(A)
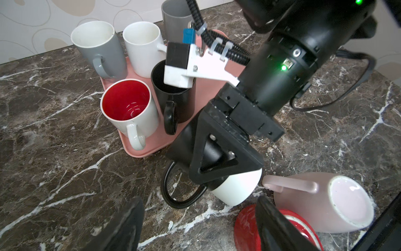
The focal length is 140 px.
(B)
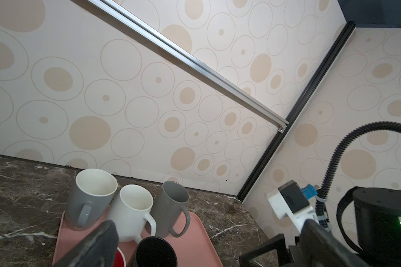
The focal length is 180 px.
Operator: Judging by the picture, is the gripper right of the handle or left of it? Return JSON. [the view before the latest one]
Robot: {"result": "left"}
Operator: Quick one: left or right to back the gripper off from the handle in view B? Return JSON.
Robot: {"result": "right"}
